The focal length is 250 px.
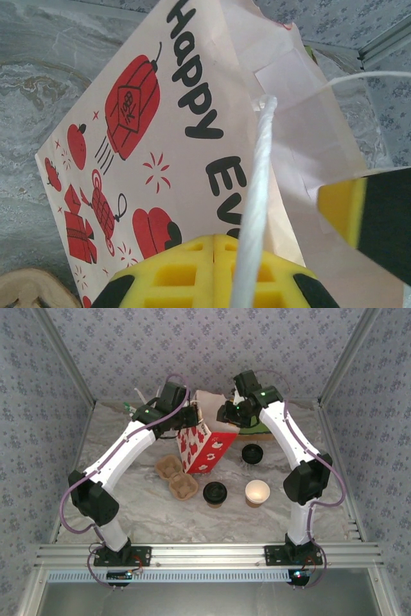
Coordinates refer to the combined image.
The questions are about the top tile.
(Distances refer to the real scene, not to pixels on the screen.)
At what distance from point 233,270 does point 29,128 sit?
34.6cm

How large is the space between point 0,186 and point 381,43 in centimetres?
83.2

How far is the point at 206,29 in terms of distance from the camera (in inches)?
4.34

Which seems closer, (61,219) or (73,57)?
(61,219)

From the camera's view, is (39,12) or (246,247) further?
(39,12)

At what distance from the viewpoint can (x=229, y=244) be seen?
0.265 feet

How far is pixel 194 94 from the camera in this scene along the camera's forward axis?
0.113m

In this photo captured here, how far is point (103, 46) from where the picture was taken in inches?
15.06

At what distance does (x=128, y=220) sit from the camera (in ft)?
0.506

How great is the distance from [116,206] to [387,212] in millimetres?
147

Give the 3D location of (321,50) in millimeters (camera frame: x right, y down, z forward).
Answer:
(269, -246, 595)

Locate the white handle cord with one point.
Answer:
(257, 192)

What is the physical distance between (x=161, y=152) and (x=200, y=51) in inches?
2.03

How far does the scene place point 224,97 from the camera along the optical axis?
0.340 feet

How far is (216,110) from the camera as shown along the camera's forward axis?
106mm

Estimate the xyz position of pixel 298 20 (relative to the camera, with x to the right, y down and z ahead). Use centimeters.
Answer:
(19.0, -28.5, 53.0)

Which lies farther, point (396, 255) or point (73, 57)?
point (73, 57)

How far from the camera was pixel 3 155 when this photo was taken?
0.299m
